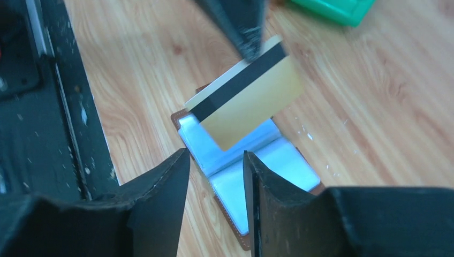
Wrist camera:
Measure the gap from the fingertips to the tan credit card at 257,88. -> Approx. 0.060 m.
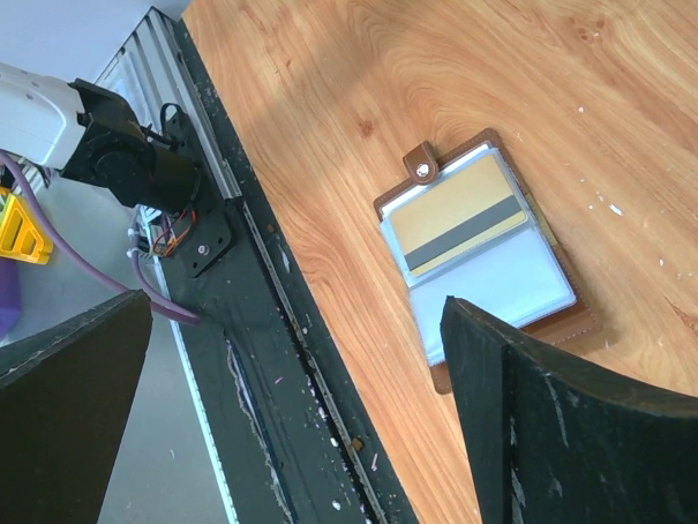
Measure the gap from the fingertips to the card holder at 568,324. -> Approx. 0.194 m.
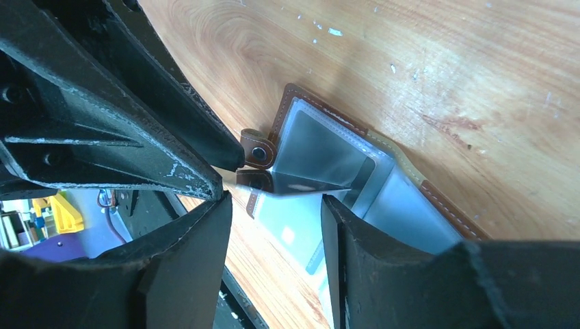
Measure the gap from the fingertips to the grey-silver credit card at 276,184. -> Approx. 0.008 m.
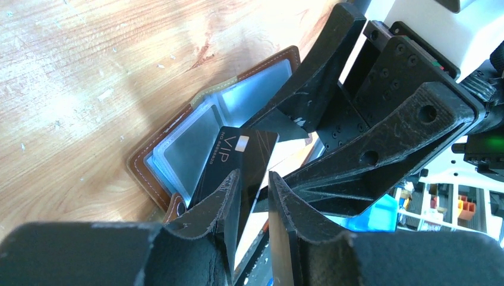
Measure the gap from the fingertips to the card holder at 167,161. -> Approx. 0.055 m.
